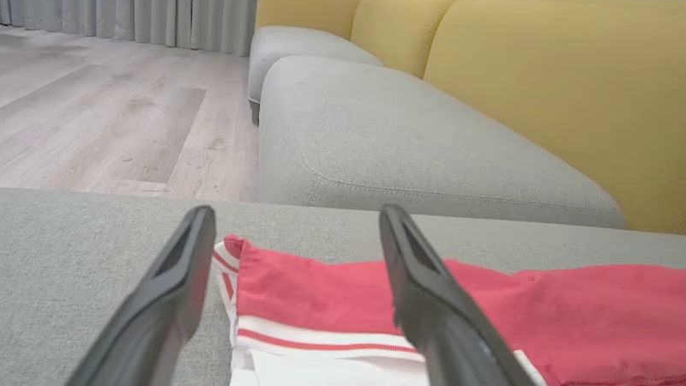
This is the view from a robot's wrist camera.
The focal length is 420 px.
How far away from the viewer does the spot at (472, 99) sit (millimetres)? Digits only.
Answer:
1297
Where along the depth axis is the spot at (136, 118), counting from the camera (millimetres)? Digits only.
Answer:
1612
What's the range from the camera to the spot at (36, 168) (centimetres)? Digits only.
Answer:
109.5
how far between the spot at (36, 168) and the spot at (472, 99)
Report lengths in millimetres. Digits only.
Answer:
1294
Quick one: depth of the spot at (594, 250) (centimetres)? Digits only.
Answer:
43.8
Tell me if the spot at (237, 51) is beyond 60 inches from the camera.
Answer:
Yes.
